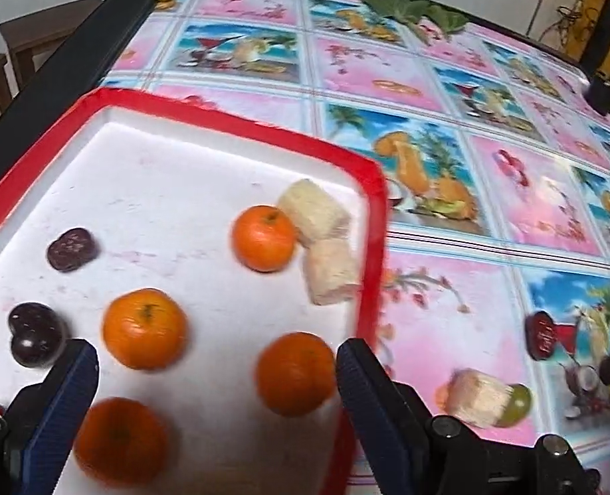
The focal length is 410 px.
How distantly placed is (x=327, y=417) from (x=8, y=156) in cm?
27.1

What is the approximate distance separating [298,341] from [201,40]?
0.35 m

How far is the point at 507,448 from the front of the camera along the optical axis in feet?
0.25

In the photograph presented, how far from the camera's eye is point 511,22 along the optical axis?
1275mm

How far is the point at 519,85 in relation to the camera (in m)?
0.50

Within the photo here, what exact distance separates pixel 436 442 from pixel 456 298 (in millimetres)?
183

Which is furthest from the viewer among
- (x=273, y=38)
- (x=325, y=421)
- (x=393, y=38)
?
(x=393, y=38)

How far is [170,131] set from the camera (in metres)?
0.26

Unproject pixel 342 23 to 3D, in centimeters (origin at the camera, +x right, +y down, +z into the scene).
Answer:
(6.2, -29.0, 48.0)

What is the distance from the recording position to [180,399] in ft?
0.55

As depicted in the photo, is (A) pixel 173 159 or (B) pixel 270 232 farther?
(A) pixel 173 159

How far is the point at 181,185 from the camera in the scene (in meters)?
0.24

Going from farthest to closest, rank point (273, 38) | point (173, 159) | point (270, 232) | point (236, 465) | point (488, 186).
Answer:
point (273, 38)
point (488, 186)
point (173, 159)
point (270, 232)
point (236, 465)

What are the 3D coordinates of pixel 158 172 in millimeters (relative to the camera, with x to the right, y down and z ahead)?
(-92, -48, 244)

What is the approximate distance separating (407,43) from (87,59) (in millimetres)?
391

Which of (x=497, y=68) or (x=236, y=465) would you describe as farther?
(x=497, y=68)

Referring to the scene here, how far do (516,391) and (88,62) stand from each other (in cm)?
43.0

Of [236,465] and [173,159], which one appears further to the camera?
[173,159]

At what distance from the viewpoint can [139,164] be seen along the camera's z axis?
244 millimetres

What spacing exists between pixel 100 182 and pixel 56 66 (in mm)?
193

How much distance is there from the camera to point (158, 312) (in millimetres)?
157

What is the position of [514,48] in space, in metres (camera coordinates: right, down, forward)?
(0.399, -0.345, 0.609)

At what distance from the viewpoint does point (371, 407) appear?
0.304 feet
